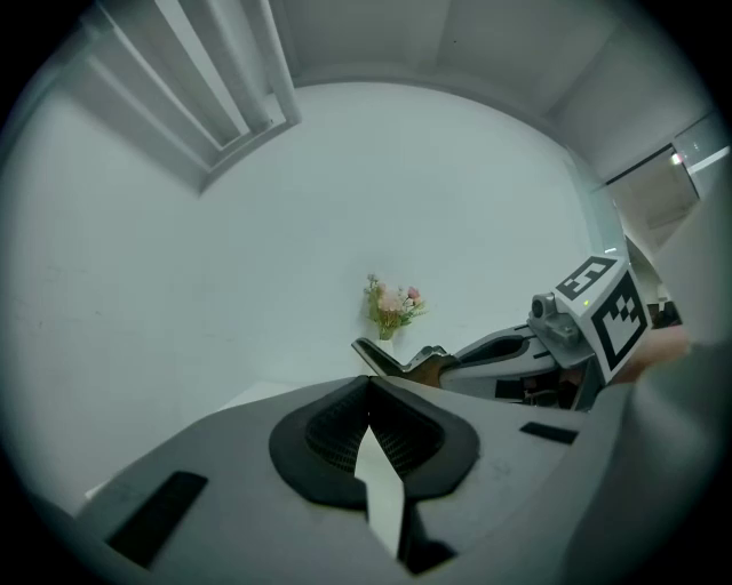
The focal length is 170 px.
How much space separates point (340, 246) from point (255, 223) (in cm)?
38.9

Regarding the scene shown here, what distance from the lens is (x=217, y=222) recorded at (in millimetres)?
623

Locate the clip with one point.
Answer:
[388,359]

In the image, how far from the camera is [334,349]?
0.575 metres

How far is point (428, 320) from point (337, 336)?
321mm

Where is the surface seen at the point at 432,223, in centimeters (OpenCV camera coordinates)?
(24.9, -26.1, 61.2)

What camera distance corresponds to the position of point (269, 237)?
611 mm

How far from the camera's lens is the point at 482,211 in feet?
2.032

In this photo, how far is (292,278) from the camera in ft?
1.951

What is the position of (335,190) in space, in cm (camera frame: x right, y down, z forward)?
(-12.8, -40.7, 62.8)

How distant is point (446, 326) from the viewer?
23.06 inches

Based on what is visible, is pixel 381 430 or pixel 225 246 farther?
pixel 225 246

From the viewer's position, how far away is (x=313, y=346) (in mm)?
575

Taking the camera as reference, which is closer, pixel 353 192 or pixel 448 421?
pixel 448 421

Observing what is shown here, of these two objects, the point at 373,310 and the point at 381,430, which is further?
the point at 373,310

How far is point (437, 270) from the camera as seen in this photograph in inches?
23.53

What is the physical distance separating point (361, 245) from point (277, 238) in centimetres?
33.3

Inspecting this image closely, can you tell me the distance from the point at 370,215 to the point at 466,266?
412 mm
